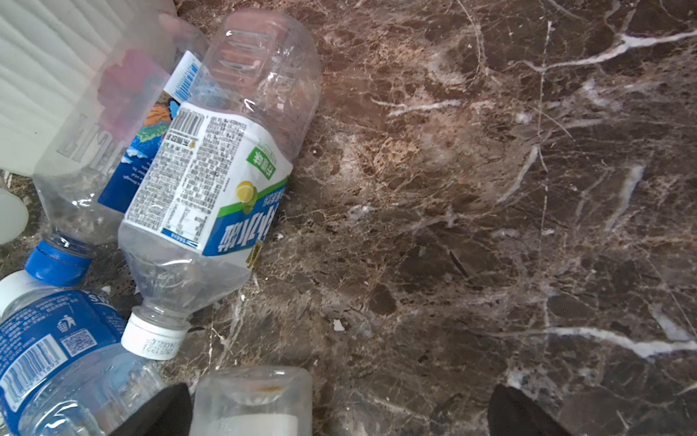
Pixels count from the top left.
If you measured straight from the spot at pixel (x=305, y=275) to the spot at pixel (x=569, y=360) with a ruler, what would you get? No need to be exact.
Answer: Somewhere around 15 cm.
What's the camera depth reading for the spot at pixel (x=569, y=360)? No need to be exact.
Answer: Estimated at 17 cm.
What's the distance from my viewpoint to the spot at pixel (x=86, y=157)? No need to be exact.
Answer: Approximately 19 cm.
Can you tell if the spot at pixel (x=400, y=114) is more than 50 cm away from the camera? Return a boolean.
Answer: false
